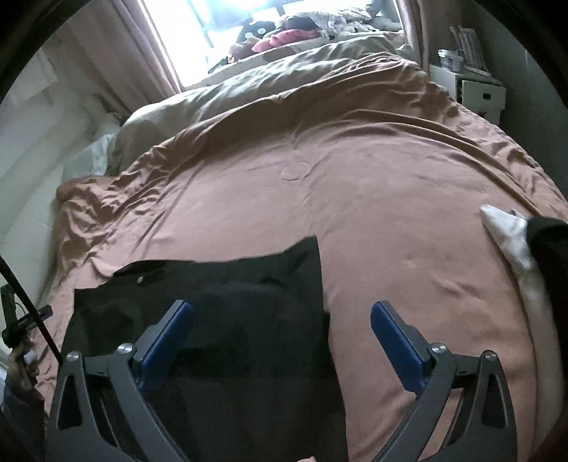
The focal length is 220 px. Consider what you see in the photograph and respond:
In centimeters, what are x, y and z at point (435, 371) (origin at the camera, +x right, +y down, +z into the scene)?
(5.3, 4.5, 5.5)

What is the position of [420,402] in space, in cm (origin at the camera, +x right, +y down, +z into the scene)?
(4.1, 4.7, 4.4)

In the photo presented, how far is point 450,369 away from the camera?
54mm

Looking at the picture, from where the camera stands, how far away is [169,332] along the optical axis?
0.280ft

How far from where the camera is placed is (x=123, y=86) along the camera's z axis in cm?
90.8

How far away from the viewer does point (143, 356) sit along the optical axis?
2.58 inches

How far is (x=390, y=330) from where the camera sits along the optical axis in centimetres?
8.9

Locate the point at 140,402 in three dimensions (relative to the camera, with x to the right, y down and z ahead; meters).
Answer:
(-0.041, 0.046, 0.043)

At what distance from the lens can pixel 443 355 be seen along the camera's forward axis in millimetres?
62

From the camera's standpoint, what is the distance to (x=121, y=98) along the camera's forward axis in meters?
0.98

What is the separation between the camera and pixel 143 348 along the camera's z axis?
70mm

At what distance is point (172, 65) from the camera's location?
35.11 inches

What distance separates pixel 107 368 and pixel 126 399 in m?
0.02
